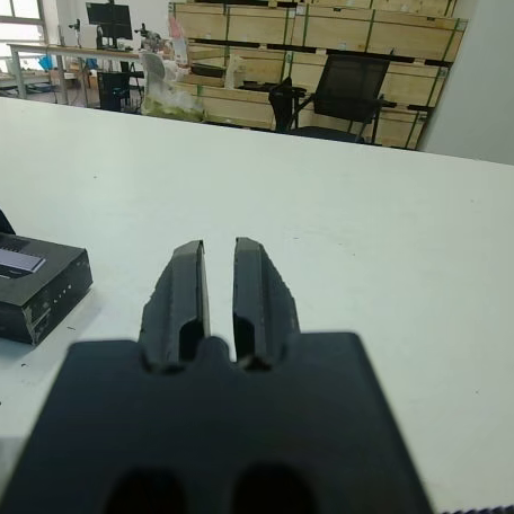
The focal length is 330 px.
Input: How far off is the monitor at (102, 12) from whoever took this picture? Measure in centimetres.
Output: Looks like 325.1 cm.
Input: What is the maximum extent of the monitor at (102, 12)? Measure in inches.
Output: Around 16.4 in long.
